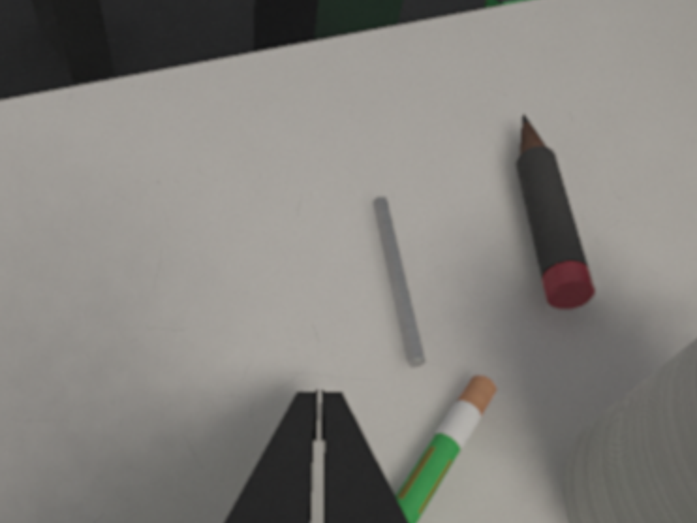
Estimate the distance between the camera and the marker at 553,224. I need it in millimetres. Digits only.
213
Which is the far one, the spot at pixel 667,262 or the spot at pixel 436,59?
spot at pixel 436,59
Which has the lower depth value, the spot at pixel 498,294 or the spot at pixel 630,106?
spot at pixel 498,294
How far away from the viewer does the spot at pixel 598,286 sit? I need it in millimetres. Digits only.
218
